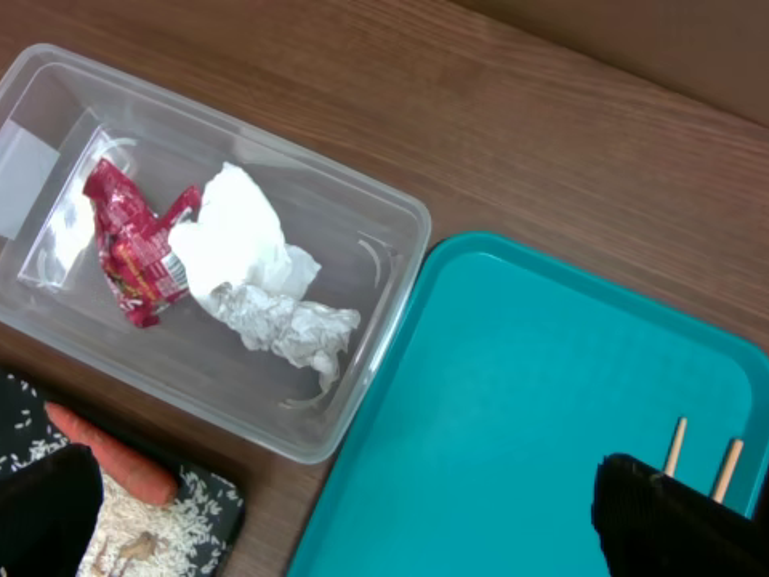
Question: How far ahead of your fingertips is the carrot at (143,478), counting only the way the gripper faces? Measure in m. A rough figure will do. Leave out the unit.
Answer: 0.22

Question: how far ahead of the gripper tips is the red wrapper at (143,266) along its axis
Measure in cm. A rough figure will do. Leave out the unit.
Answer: 30

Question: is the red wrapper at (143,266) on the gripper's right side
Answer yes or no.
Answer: No.

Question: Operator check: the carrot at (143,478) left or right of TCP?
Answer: left

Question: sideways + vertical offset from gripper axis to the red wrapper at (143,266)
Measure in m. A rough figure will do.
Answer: left: 0.16 and down: 0.09

